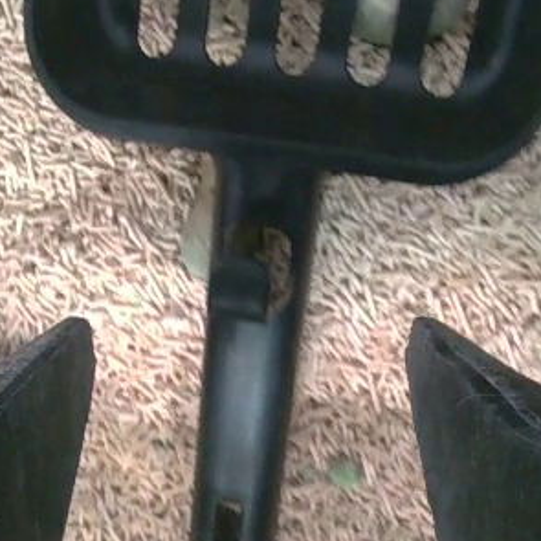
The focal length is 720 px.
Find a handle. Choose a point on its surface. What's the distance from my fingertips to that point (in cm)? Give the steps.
Where the fingertips would meet: at (247, 330), depth ≈ 14.9 cm
Handle: at (264, 217), depth ≈ 15.0 cm
Forward = object depth − fingertip depth = 15.0 − 14.9 = 0.1 cm
Right of the fingertips ≈ 0.4 cm
Down from the fingertips ≈ -2.4 cm
Straight-line distance = √(forward² + right² + down²) = √(0.1² + 0.4² + (-2.4)²) = 2.4 cm
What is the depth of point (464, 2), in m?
0.152
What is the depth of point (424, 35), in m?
0.151
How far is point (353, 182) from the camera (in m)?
0.164
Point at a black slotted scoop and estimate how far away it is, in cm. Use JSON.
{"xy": [277, 129], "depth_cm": 14.3}
